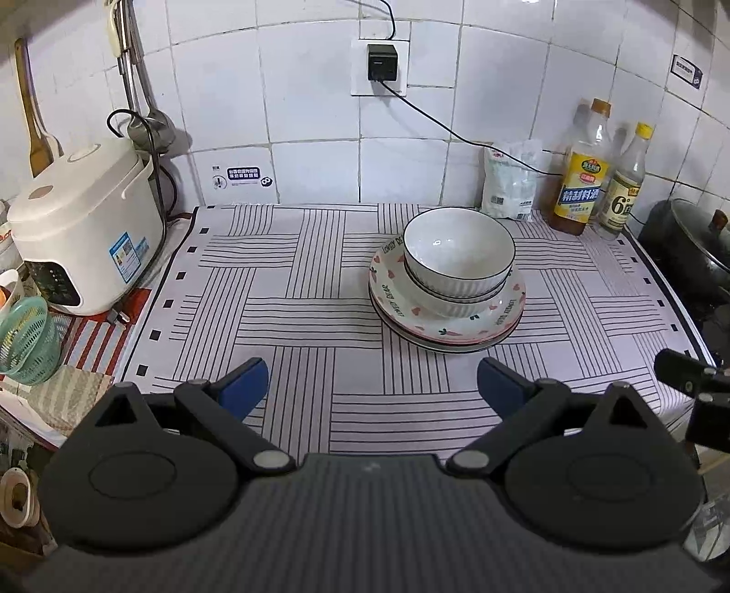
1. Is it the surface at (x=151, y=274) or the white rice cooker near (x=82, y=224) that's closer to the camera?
The white rice cooker near (x=82, y=224).
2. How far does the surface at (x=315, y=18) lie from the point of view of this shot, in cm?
About 37.1 cm.
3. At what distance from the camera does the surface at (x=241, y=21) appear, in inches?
About 14.2 in.
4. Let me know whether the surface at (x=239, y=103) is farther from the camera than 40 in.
No.
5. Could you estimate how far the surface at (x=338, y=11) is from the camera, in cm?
About 36.4 cm.
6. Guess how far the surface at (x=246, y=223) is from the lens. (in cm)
About 55.7 cm.
